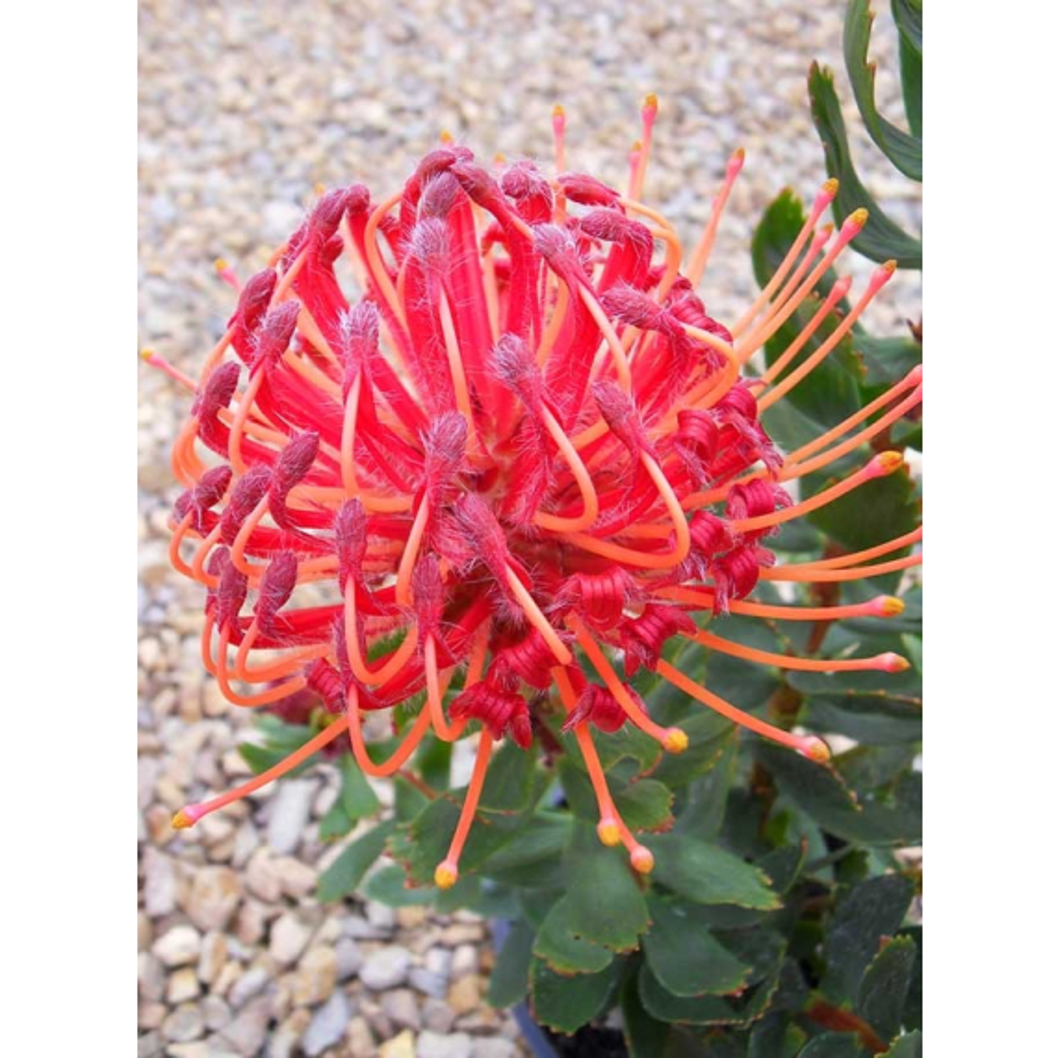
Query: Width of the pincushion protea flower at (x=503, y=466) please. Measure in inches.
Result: 4.0 in.
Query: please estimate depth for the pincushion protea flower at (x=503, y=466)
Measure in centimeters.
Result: 25.2 cm.
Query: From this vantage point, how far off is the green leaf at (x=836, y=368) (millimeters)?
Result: 286 mm.
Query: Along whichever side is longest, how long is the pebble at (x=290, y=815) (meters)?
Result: 0.018 m.
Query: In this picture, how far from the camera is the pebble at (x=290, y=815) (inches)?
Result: 16.3 in.
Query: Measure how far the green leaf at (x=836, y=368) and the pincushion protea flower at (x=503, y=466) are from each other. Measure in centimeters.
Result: 6.5 cm.
